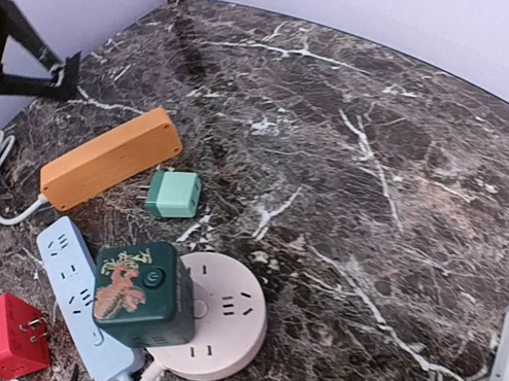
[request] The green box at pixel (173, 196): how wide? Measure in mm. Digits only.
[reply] 50
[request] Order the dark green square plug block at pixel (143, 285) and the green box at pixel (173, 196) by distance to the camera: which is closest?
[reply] dark green square plug block
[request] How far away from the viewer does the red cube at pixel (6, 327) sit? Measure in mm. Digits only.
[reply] 233
